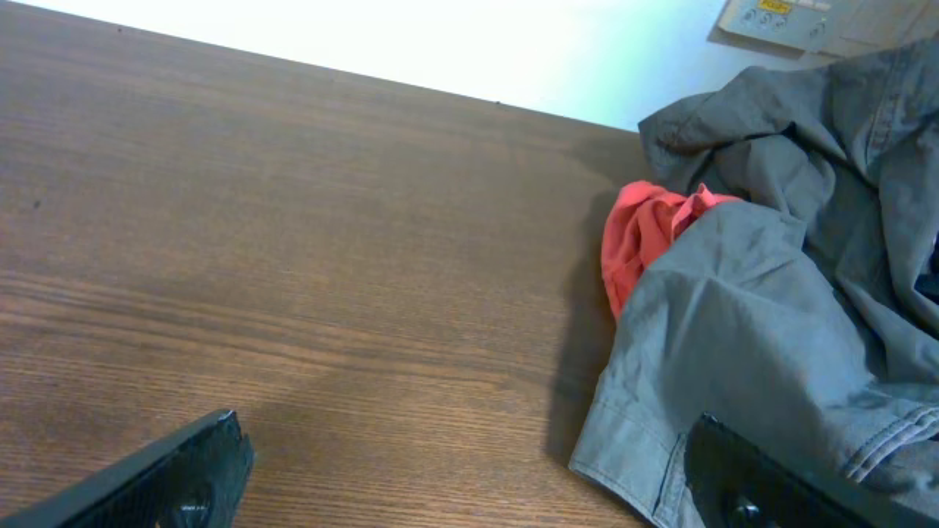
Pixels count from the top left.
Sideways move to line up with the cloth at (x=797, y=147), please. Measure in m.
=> 0.249m right, approximately.
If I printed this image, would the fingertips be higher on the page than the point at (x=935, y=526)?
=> Yes.
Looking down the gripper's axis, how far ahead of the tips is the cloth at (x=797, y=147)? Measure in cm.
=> Around 29.1cm to go.
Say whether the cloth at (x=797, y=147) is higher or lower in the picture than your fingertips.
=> In the picture, the cloth at (x=797, y=147) appears higher than the fingertips.
